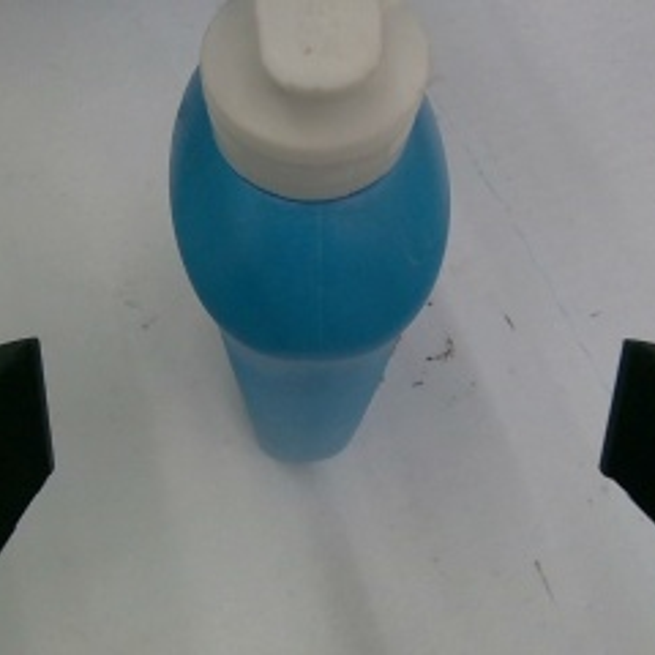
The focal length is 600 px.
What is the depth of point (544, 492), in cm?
24.0
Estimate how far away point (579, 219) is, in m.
0.280
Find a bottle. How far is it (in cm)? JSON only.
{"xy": [312, 192], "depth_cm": 8.9}
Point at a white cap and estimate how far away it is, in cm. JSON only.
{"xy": [315, 64], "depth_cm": 7.1}
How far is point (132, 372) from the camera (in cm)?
26.2
